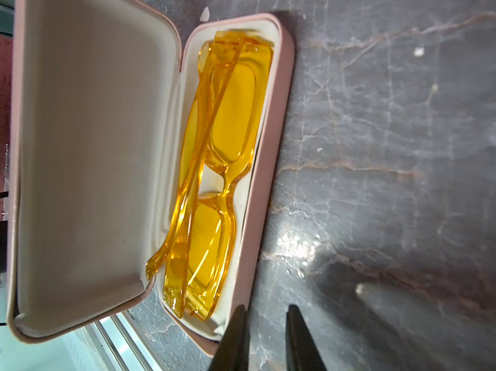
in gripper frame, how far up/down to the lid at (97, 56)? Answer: 87 millimeters up
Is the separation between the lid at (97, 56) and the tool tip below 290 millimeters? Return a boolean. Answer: True
